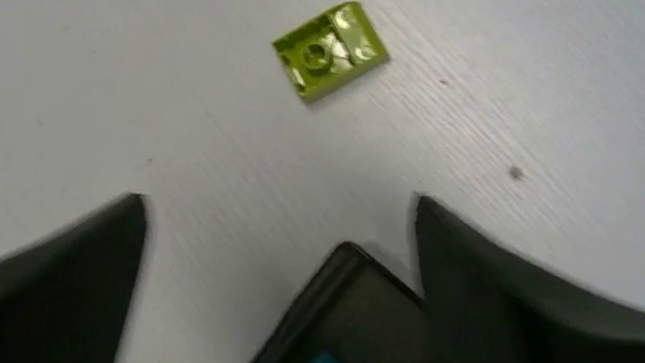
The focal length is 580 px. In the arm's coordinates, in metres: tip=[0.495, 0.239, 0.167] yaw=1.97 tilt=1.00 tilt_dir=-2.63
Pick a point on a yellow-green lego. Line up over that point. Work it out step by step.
Yellow-green lego: at (338, 46)
Spot straight below the gripper: (340, 205)
Gap right in the image ≈ 0.001 m
Gap up in the image ≈ 0.075 m
Image right, in the arm's axes = (cos(yaw), sin(yaw)) = (cos(1.97), sin(1.97)) = (-0.389, 0.921)
Image up, in the arm's axes = (-sin(yaw), cos(yaw)) = (-0.921, -0.389)
Move = gap right * image right + gap up * image up = 0.001 * (-0.389, 0.921) + 0.075 * (-0.921, -0.389) = (-0.069, -0.028) m
Goal = tip + move = (0.495, 0.239) + (-0.069, -0.028) = (0.426, 0.211) m
Length of the move = sqrt((-0.069)^2 + (-0.028)^2) = 0.074 m
Already lined up (within 0.02 m)? 0.074 >= 0.02, so no
